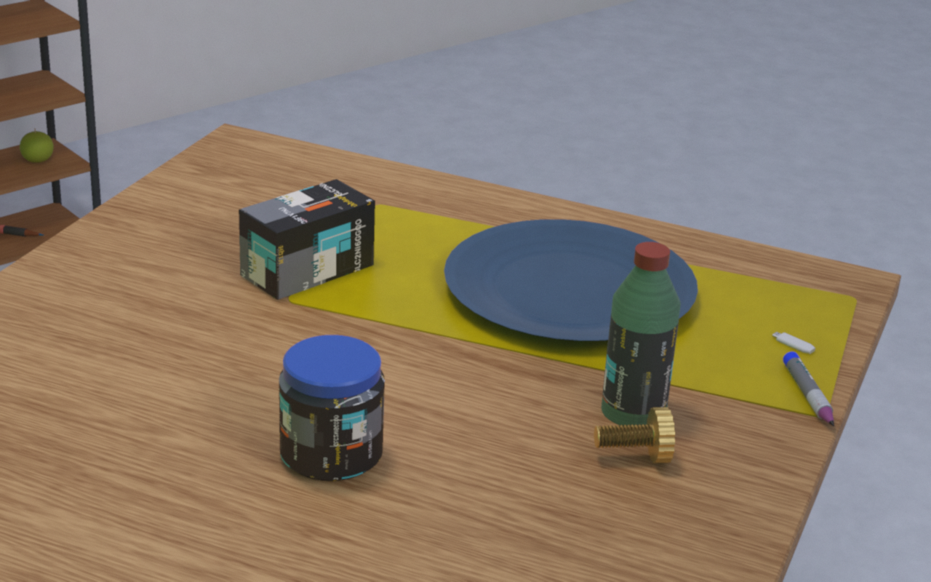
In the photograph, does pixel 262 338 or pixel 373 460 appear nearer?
pixel 373 460

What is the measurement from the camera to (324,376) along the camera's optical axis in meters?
1.290

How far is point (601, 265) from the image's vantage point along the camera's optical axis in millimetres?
1678

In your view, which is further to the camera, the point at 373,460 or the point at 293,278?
the point at 293,278

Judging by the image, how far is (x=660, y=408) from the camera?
136.7 centimetres

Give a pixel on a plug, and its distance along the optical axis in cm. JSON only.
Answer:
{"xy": [794, 343], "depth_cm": 155.3}

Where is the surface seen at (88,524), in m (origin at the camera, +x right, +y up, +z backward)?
(-0.300, -0.185, -1.263)

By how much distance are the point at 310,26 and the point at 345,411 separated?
316.1 cm

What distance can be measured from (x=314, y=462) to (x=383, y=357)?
21.3cm

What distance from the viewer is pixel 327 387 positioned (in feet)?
4.202

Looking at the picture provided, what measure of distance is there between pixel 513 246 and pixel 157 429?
1.563 ft

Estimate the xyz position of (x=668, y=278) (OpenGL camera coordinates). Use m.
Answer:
(0.175, 0.011, -1.373)

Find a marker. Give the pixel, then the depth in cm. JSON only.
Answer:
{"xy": [809, 387], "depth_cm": 146.6}

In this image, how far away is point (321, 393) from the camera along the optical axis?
128.4 cm

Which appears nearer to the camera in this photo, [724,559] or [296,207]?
[724,559]

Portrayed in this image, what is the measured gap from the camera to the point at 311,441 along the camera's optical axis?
1.305m

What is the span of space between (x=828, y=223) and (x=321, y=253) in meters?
2.394

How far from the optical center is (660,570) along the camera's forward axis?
4.087 ft

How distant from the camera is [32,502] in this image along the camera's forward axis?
1.284m
